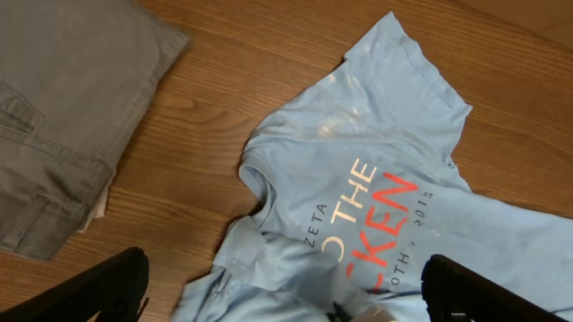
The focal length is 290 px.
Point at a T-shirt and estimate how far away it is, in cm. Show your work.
Position in the image: (372, 206)
Endpoints: (372, 28), (372, 303)
Size in the image = 303 − 28 = 275 px
Real size ≈ 36.8 cm
Depth = focal length × real size / size in the image = 290 × 36.8 / 275 = 38.8 cm
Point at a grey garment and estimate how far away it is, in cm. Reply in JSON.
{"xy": [90, 50], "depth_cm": 26.4}
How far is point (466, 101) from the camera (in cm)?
42.2
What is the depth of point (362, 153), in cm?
38.8
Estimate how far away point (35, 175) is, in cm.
25.1
